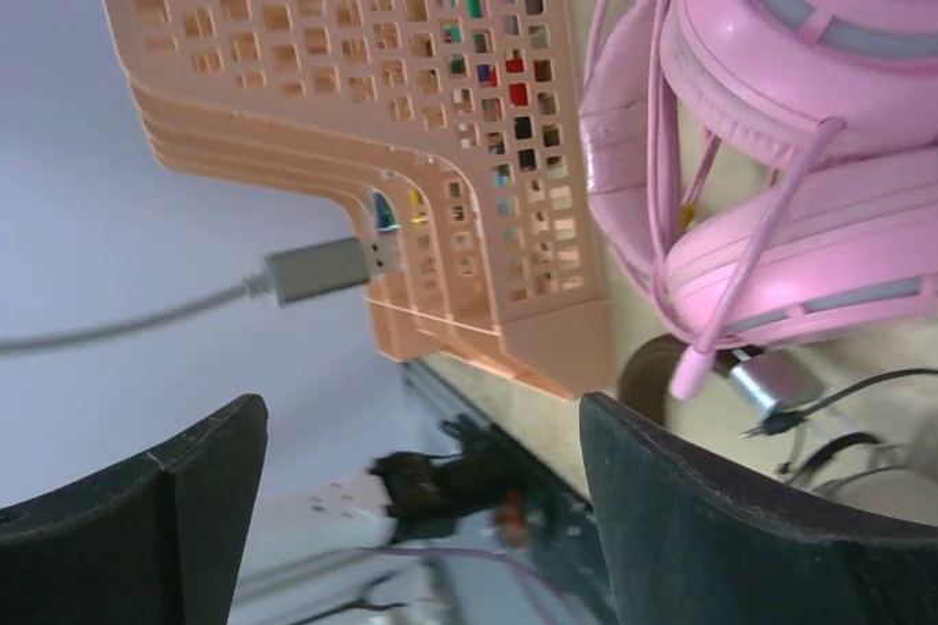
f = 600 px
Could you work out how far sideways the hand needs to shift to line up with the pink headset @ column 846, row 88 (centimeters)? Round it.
12 cm to the right, more or less.
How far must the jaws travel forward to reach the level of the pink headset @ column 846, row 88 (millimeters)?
Something like 75 mm.
